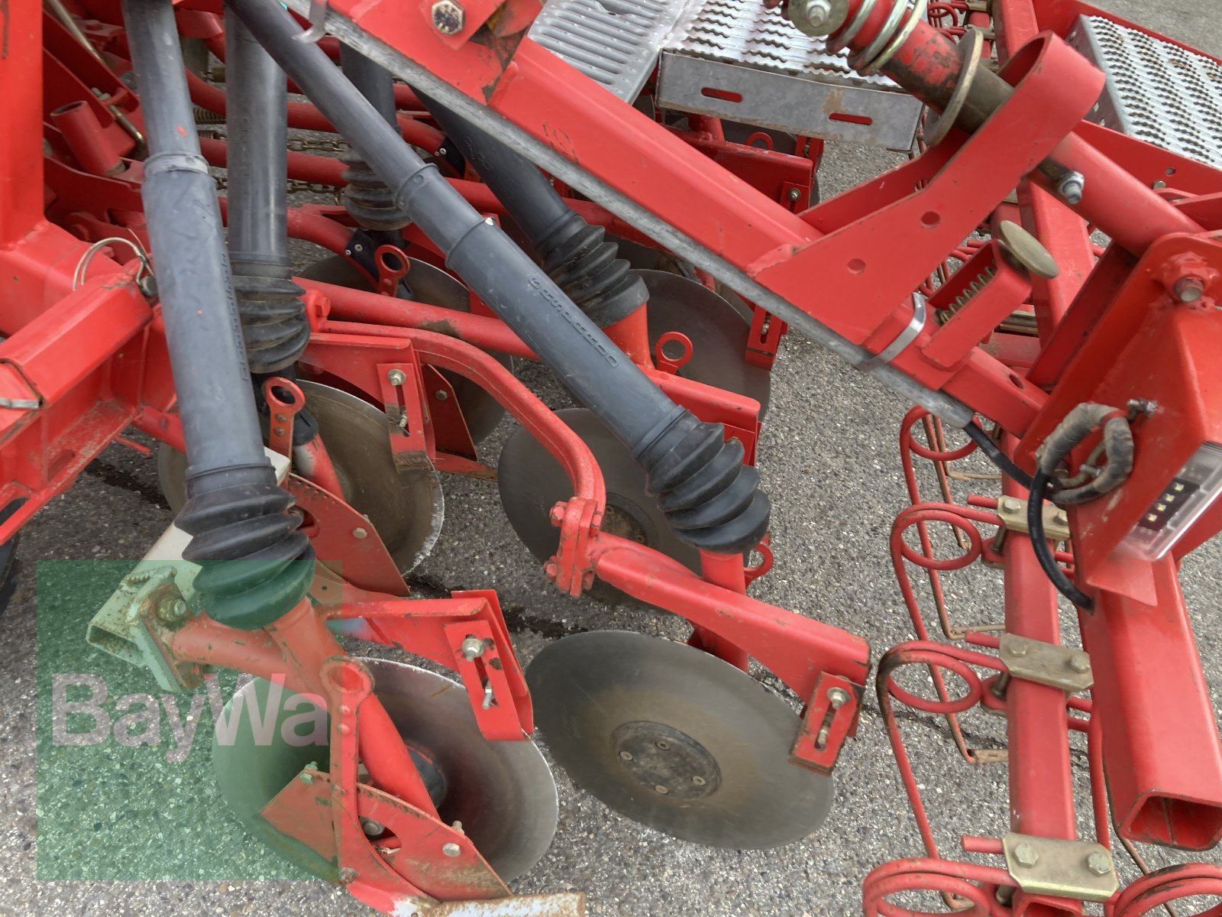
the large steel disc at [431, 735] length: 13.3in
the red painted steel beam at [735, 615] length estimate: 11.0in
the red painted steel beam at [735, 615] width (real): 1.7in
